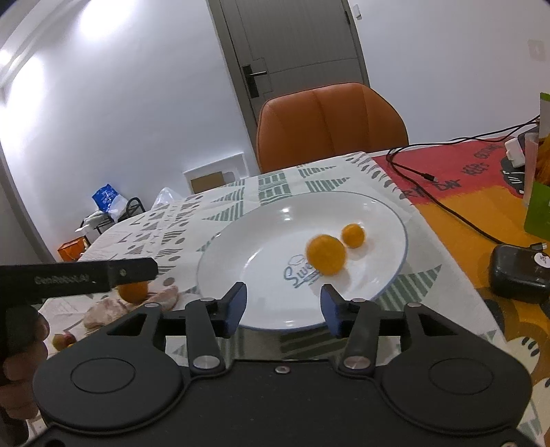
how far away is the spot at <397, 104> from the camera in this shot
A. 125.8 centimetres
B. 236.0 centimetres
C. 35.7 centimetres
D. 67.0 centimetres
A. 125.8 centimetres
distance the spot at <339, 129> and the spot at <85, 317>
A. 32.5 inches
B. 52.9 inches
A. 32.5 inches
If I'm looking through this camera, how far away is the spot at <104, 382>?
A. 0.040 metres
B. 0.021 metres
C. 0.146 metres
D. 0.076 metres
A. 0.040 metres
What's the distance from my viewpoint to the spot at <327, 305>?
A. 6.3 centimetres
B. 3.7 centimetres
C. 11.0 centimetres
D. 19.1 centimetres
C. 11.0 centimetres
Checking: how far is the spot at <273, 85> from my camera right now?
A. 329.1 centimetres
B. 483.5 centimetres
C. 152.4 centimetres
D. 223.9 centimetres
C. 152.4 centimetres
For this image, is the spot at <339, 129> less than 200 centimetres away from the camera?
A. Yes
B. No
A. Yes
